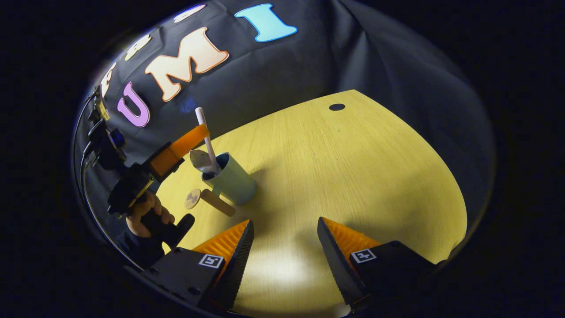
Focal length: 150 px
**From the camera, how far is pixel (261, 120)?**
About 57.3 cm.

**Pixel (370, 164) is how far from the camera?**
About 22.9 cm.

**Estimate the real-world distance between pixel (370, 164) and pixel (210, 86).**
About 62.6 cm.

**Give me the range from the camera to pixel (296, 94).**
About 52.2 cm.

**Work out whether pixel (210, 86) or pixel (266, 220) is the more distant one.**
Pixel (210, 86).

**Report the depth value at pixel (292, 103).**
About 55.4 cm.

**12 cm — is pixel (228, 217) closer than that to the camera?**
No.

